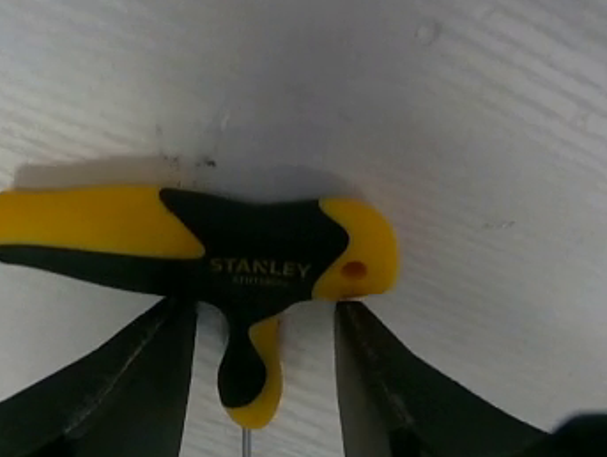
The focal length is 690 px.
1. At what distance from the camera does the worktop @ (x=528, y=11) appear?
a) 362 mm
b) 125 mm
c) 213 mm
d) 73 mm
b)
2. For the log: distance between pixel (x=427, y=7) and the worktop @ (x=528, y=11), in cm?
1.8 cm
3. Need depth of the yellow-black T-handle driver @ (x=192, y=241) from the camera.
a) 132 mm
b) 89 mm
a)
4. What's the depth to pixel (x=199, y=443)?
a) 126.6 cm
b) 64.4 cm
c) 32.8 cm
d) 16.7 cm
d)
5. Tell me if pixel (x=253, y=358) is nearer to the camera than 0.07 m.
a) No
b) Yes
a)
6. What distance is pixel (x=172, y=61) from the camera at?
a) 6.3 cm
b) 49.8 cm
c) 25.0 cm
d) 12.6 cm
d)
